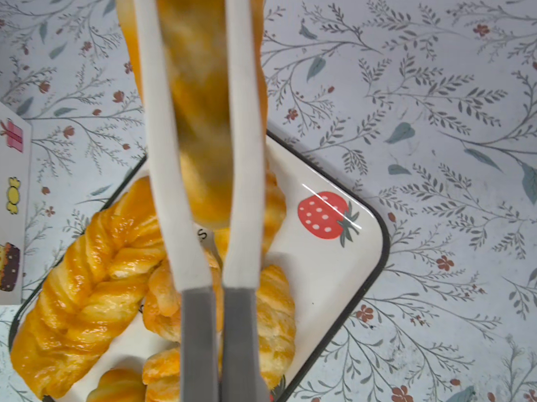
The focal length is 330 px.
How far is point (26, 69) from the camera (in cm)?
43.3
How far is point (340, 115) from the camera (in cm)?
36.2
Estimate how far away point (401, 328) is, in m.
0.315
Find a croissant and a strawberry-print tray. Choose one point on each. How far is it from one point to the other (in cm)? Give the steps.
Croissant: pixel (92, 294), depth ≈ 32.9 cm
Strawberry-print tray: pixel (331, 256), depth ≈ 33.2 cm
Difference across the image ≈ 24.6 cm
Depth difference = 33.2 − 32.9 = 0.3 cm
Distance = √(difference across the image² + depth difference²) = √(24.6² + 0.3²) = 24.6 cm
